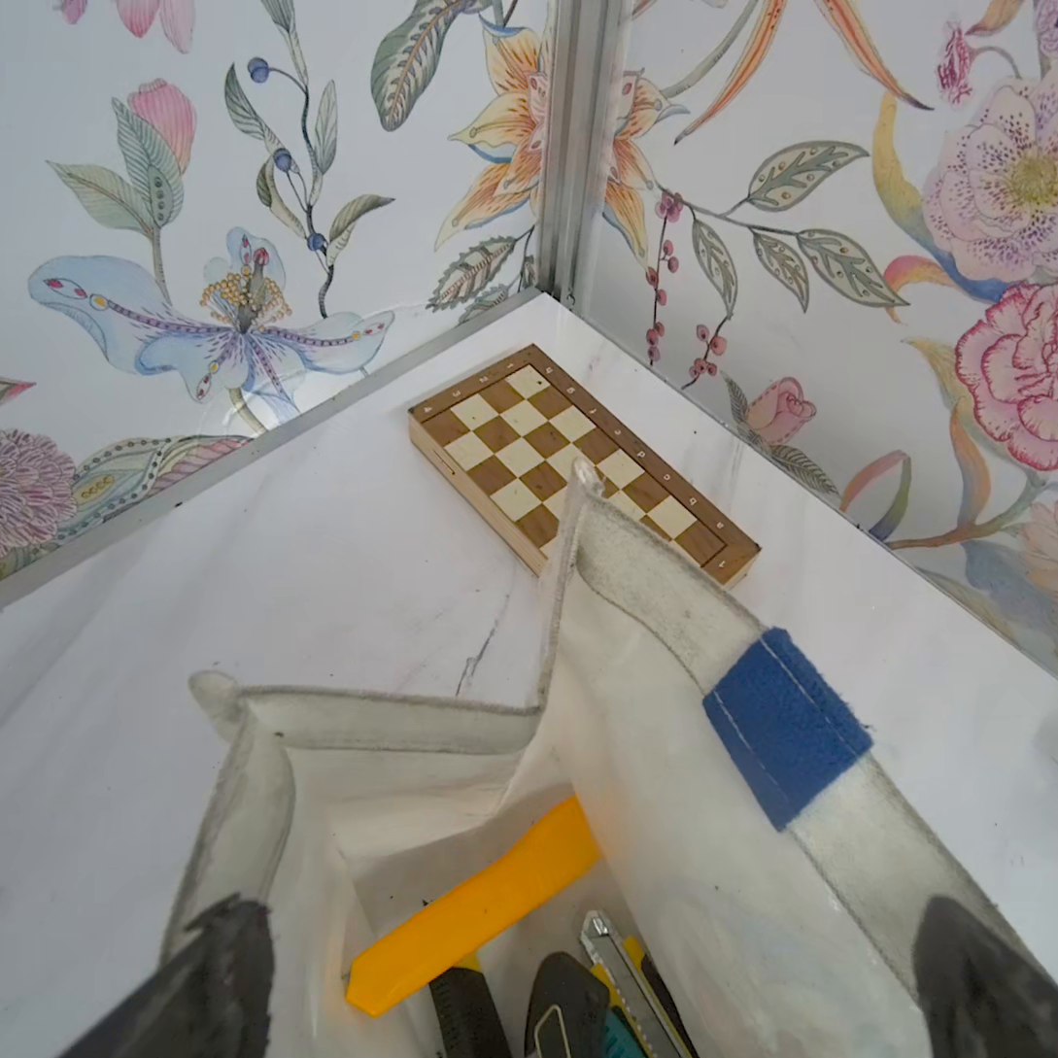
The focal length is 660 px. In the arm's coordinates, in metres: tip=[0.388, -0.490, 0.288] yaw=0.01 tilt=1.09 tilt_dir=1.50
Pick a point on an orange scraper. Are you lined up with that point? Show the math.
Orange scraper: pixel (481, 897)
Going straight down, the gripper lands at: (513, 1022)
Error right in the picture ≈ -0.020 m
Error up in the picture ≈ 0.042 m
Picture right, in the arm's axes = (cos(yaw), sin(yaw)) = (cos(0.01), sin(0.01)) = (1.000, 0.010)
Picture up, in the arm's axes = (-sin(yaw), cos(yaw)) = (-0.010, 1.000)
Move = error right * picture right + error up * picture up = -0.020 * (1.000, 0.010) + 0.042 * (-0.010, 1.000) = (-0.020, 0.042) m
New position = tip + move = (0.388, -0.490) + (-0.020, 0.042) = (0.368, -0.448) m
Distance to move = sqrt((-0.020)^2 + 0.042^2) = 0.047 m
Lined up (within 0.02 m)? 0.047 >= 0.02, so no
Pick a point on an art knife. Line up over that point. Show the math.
Art knife: pixel (646, 1011)
Going straight down, the gripper lands at: (513, 1022)
Error right in the picture ≈ 0.063 m
Error up in the picture ≈ 0.004 m
Picture right, in the arm's axes = (cos(yaw), sin(yaw)) = (cos(0.01), sin(0.01)) = (1.000, 0.010)
Picture up, in the arm's axes = (-sin(yaw), cos(yaw)) = (-0.010, 1.000)
Move = error right * picture right + error up * picture up = 0.063 * (1.000, 0.010) + 0.004 * (-0.010, 1.000) = (0.063, 0.005) m
New position = tip + move = (0.388, -0.490) + (0.063, 0.005) = (0.451, -0.485) m
Distance to move = sqrt(0.063^2 + 0.005^2) = 0.063 m
Lined up to begin with (within 0.02 m)? 0.063 >= 0.02, so no
